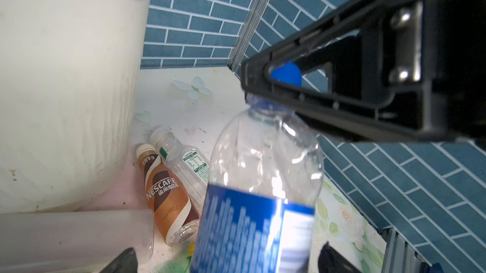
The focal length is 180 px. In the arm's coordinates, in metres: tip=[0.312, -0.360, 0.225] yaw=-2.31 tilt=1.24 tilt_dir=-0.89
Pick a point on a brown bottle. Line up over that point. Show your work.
Brown bottle: at (167, 198)
Spot straight below the gripper: below the picture
Error right in the picture ≈ -0.019 m
Error up in the picture ≈ 0.100 m
Picture right, in the arm's axes = (cos(yaw), sin(yaw)) = (cos(-2.31), sin(-2.31)) = (-0.674, -0.739)
Picture up, in the arm's axes = (-sin(yaw), cos(yaw)) = (0.739, -0.674)
Move = error right × picture right + error up × picture up = -0.019 × (-0.674, -0.739) + 0.100 × (0.739, -0.674) = (0.087, -0.053) m
Goal = tip + move = (0.312, -0.360) + (0.087, -0.053) = (0.399, -0.413) m
Length of the move = √(0.087² + (-0.053)²) = 0.102 m
Already lined up (within 0.02 m)? 0.102 ≥ 0.02, so no
